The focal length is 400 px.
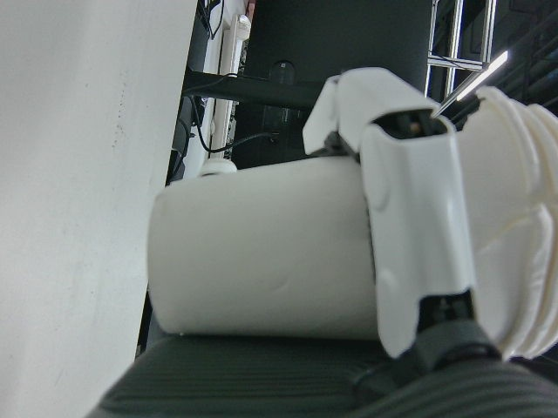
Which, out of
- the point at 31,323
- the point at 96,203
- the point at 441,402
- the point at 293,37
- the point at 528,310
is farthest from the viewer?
the point at 293,37

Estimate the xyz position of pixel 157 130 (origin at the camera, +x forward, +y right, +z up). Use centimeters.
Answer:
(40.4, -12.3, 8.2)

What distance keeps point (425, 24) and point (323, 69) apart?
0.178m

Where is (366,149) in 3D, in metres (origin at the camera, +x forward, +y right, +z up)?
(0.080, 0.017, 0.012)

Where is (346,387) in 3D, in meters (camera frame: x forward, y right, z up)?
(0.079, 0.013, -0.034)

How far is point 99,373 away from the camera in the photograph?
1.150ft

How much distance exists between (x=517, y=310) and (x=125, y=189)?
0.326 meters

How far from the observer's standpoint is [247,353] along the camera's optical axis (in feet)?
0.306

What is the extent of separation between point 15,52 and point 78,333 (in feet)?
0.662

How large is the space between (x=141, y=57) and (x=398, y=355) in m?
0.343

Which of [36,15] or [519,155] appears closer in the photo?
[519,155]

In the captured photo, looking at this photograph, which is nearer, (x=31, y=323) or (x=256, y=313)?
(x=256, y=313)

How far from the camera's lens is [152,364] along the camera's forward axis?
0.087 meters

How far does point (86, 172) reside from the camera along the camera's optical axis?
0.937 ft

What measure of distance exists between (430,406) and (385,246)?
0.028m

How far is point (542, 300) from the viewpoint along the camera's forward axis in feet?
0.285

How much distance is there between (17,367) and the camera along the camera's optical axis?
0.240 m

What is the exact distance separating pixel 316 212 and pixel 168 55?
1.209ft

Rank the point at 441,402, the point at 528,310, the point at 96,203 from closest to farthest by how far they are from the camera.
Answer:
the point at 441,402
the point at 528,310
the point at 96,203

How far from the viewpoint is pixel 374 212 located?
0.080m

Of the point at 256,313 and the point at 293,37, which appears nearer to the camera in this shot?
the point at 256,313

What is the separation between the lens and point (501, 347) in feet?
0.292

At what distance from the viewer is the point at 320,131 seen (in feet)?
0.374
